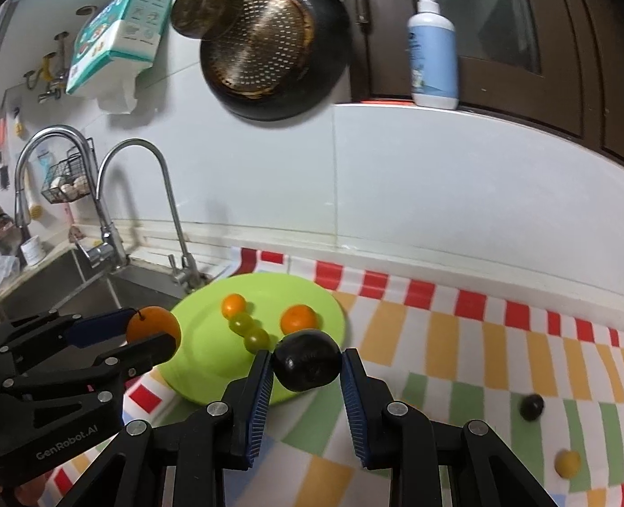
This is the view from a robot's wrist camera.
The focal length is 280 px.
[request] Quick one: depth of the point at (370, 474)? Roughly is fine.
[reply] Estimated at 16 cm.
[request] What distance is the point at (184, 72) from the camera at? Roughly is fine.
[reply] It's 36 cm away.
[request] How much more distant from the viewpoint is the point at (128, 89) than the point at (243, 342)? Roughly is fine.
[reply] 6 cm behind.
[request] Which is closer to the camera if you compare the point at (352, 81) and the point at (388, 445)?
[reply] It looks like the point at (388, 445) is nearer.
